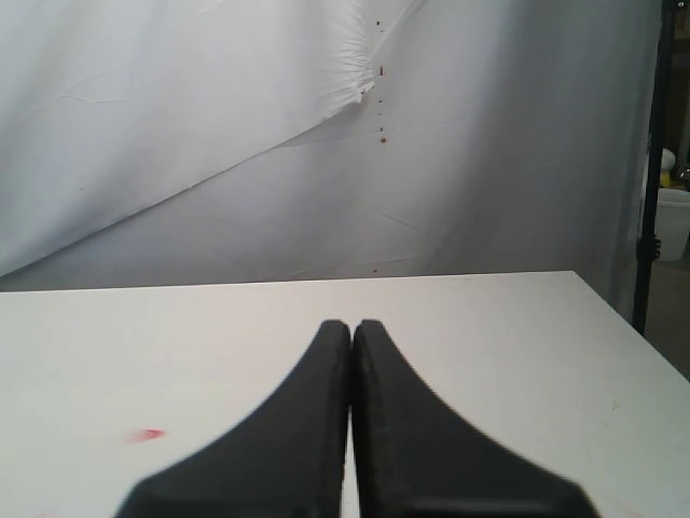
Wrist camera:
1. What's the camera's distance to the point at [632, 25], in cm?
86.2 centimetres.
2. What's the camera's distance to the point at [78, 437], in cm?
44.1 centimetres.
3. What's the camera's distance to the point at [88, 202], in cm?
90.5 centimetres.
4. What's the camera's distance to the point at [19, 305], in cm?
67.2 centimetres.
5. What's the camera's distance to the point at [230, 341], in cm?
57.7 centimetres.
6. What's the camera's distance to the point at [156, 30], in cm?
81.5 centimetres.
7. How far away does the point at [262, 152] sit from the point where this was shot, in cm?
89.7 centimetres.
